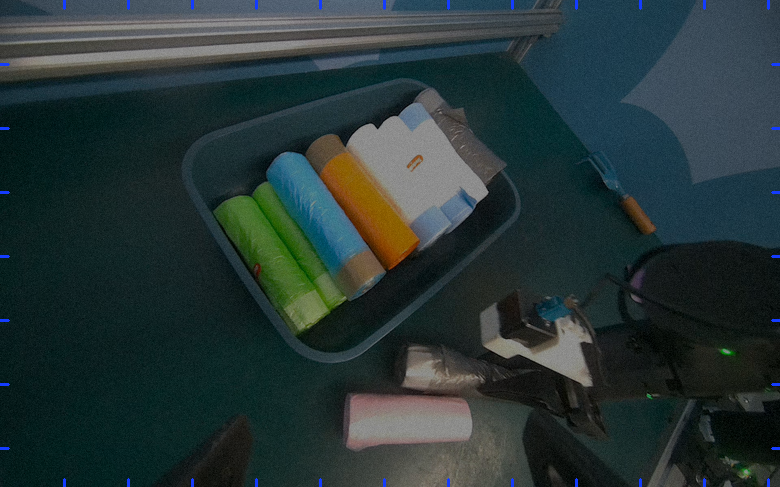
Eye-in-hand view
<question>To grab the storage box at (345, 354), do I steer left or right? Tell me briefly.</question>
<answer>Left, that's it.</answer>
